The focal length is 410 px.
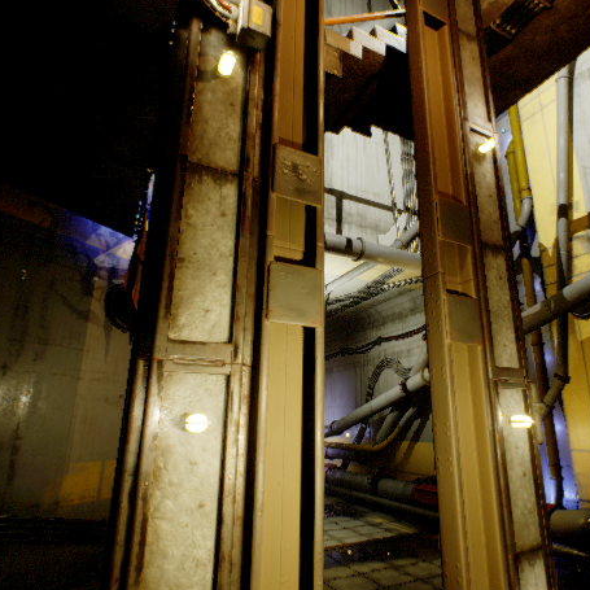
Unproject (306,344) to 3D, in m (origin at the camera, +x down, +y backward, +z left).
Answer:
(0.39, -3.30, -0.11)

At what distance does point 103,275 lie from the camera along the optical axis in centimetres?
717

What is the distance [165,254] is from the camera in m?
2.90

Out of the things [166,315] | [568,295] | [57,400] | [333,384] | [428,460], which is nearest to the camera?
[166,315]

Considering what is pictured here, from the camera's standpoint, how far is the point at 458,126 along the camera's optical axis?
4.59 m

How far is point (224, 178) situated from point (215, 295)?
3.10ft

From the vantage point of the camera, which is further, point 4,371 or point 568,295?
point 568,295

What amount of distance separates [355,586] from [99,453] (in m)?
4.66

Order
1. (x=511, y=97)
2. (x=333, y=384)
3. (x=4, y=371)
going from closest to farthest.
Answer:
(x=4, y=371)
(x=511, y=97)
(x=333, y=384)

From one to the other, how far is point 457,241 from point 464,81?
7.76 ft

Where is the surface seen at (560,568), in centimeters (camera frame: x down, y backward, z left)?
(504, -711, -491)

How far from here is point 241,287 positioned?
120 inches

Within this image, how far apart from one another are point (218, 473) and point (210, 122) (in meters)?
2.60

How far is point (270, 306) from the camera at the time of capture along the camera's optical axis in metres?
3.06

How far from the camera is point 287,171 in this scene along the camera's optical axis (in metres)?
3.44

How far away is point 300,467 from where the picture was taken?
3023 mm

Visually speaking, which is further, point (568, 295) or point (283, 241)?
point (568, 295)

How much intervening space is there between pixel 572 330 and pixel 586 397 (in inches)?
62.6

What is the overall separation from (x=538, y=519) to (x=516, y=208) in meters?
9.88

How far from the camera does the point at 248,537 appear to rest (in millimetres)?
2687

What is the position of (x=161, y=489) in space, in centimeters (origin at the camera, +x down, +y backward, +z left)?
(117, -257, 79)

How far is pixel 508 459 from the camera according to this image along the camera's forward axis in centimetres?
373

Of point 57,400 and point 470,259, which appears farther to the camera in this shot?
point 57,400
